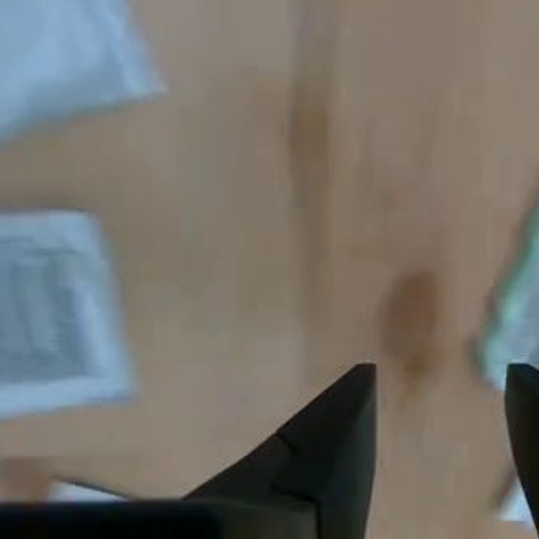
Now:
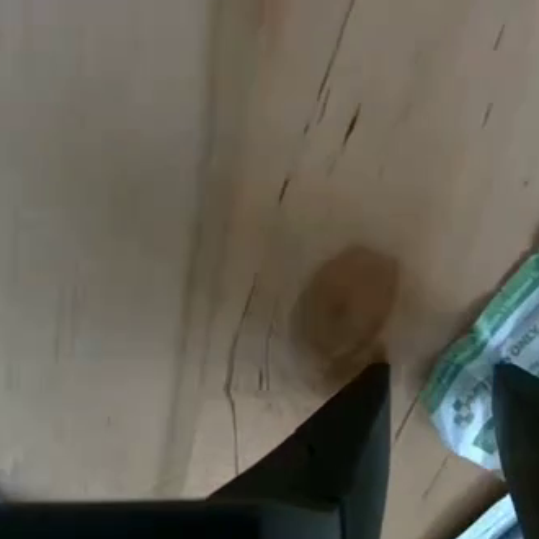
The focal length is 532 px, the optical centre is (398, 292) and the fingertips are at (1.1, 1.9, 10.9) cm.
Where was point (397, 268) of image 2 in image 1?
[435, 281]
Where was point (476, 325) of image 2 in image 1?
[495, 304]
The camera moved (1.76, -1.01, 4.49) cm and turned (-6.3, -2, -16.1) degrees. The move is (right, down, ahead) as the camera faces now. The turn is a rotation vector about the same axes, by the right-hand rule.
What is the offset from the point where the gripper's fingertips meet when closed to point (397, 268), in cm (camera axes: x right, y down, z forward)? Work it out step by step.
In image 1: (435, 281)
Lens distortion: small
With the camera's turn undone = (435, 281) rotated by (6.3, 2, 16.1) degrees = (464, 236)
Disparity in x = 464 - 397 = 67 px
Pixels from centre = 464 - 398 = 66 px
Depth = (focal length · move right - pixels from centre · move ahead) / disparity = (532 · 1.76 - 66 · 4.49) / 67 = (936.32 - 296.34) / 67 = 639.98 / 67 = 9.6 cm
Right of the camera = (x - centre x) · depth / focal length = (397 - 398) · 9.6 / 532 = 0.0 cm
Down from the camera = (y - centre y) · depth / focal length = (268 - 292) · 9.6 / 532 = -0.4 cm
From the fingertips = (right, down, depth) - fingertips = (0.0, -0.4, 9.6) - (1.1, 1.9, 10.9) = (-1.1, -2.3, -1.3) cm
Is that point where the fingertips would close? no
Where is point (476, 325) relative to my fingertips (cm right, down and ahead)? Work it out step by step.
In image 1: (495, 304)
Lens distortion: small
With the camera's turn undone = (495, 304) rotated by (6.3, 2, 16.1) degrees = (515, 275)
Disparity in y = 275 - 325 = -50 px
Pixels from centre = 275 - 292 = -17 px
Depth = (focal length · move down - pixels from centre · move ahead) / disparity = (532 · (-1.01) - (-17) · 4.49) / (-50) = (-537.32 - (-76.33)) / (-50) = -460.99 / (-50) = 9.2 cm
Right of the camera = (x - centre x) · depth / focal length = (476 - 398) · 9.2 / 532 = 1.3 cm
Down from the camera = (y - centre y) · depth / focal length = (325 - 292) · 9.2 / 532 = 0.6 cm
From the fingertips = (right, down, depth) - fingertips = (1.3, 0.6, 9.2) - (1.1, 1.9, 10.9) = (0.2, -1.3, -1.7) cm
Is that point where the fingertips would close? maybe
